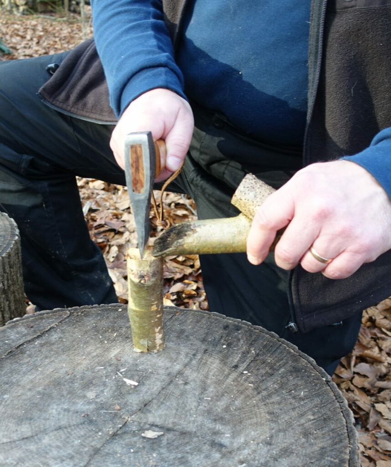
| estimated width of the wooden baton branch at [217, 228] (inches) | 2 |
| the vertical wooden log at [145, 300] overall length (inches) | 5 |
